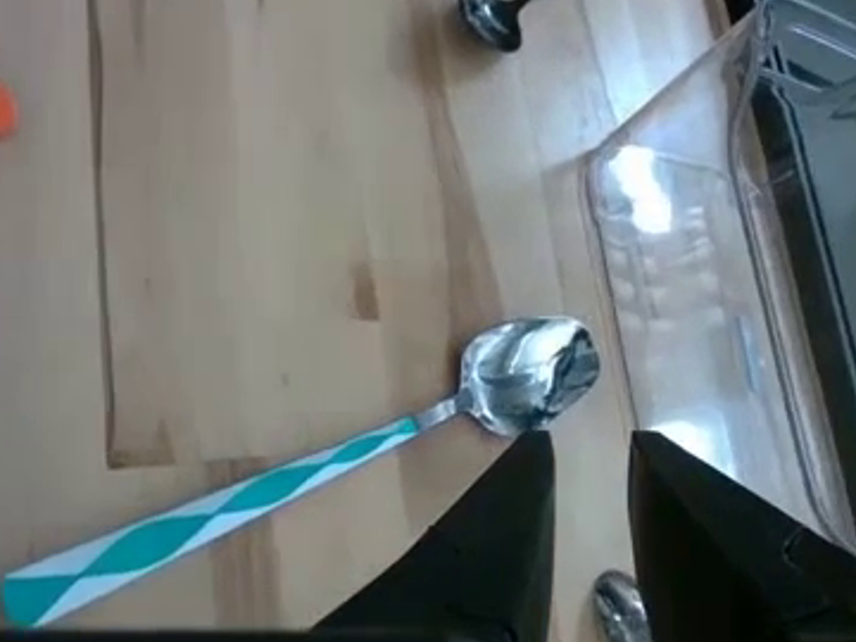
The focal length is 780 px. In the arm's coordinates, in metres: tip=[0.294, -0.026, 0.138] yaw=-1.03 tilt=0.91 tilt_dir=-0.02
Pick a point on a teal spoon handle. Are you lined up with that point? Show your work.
Teal spoon handle: at (53, 586)
Spot straight below the gripper: (274, 555)
Offset right in the picture ~ -0.056 m
Offset up in the picture ~ -0.012 m
Picture right, in the arm's axes = (cos(yaw), sin(yaw)) = (cos(-1.03), sin(-1.03)) = (0.515, -0.857)
Picture up, in the arm's axes = (-sin(yaw), cos(yaw)) = (0.857, 0.515)
Move = offset right * picture right + offset up * picture up = -0.056 * (0.515, -0.857) + (-0.012) * (0.857, 0.515) = (-0.039, 0.042) m
Goal = tip + move = (0.294, -0.026) + (-0.039, 0.042) = (0.255, 0.016) m
Length of the move = sqrt((-0.039)**2 + 0.042**2) = 0.057 m
Lined up (within 0.02 m)? 0.057 >= 0.02, so no
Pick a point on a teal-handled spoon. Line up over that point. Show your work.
Teal-handled spoon: at (493, 13)
Spot straight below the gripper: (274, 555)
Offset right in the picture ~ 0.062 m
Offset up in the picture ~ 0.231 m
Picture right, in the arm's axes = (cos(yaw), sin(yaw)) = (cos(-1.03), sin(-1.03)) = (0.515, -0.857)
Picture up, in the arm's axes = (-sin(yaw), cos(yaw)) = (0.857, 0.515)
Move = offset right * picture right + offset up * picture up = 0.062 * (0.515, -0.857) + 0.231 * (0.857, 0.515) = (0.230, 0.066) m
Goal = tip + move = (0.294, -0.026) + (0.230, 0.066) = (0.524, 0.040) m
Length of the move = sqrt(0.230**2 + 0.066**2) = 0.239 m
Lined up before moving (within 0.02 m)? 0.239 >= 0.02, so no
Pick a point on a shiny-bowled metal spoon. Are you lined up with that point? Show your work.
Shiny-bowled metal spoon: at (529, 369)
Spot straight below the gripper: (274, 555)
Offset right in the picture ~ 0.076 m
Offset up in the picture ~ 0.068 m
Picture right, in the arm's axes = (cos(yaw), sin(yaw)) = (cos(-1.03), sin(-1.03)) = (0.515, -0.857)
Picture up, in the arm's axes = (-sin(yaw), cos(yaw)) = (0.857, 0.515)
Move = offset right * picture right + offset up * picture up = 0.076 * (0.515, -0.857) + 0.068 * (0.857, 0.515) = (0.097, -0.030) m
Goal = tip + move = (0.294, -0.026) + (0.097, -0.030) = (0.391, -0.056) m
Length of the move = sqrt(0.097**2 + (-0.030)**2) = 0.102 m
Lined up (within 0.02 m)? 0.102 >= 0.02, so no
